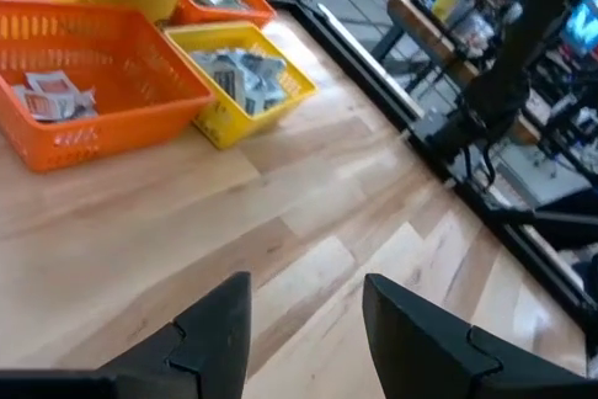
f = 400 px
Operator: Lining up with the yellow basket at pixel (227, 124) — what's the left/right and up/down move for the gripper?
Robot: 1.9 inches left, 0.7 inches up
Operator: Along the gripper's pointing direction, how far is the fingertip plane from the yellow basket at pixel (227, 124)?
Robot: 10.6 inches
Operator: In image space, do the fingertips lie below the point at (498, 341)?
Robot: no
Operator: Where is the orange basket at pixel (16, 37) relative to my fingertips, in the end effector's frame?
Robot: 7.5 inches left, 3.3 inches up, 8.4 inches forward
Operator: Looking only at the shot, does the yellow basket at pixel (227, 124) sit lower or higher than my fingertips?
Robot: higher
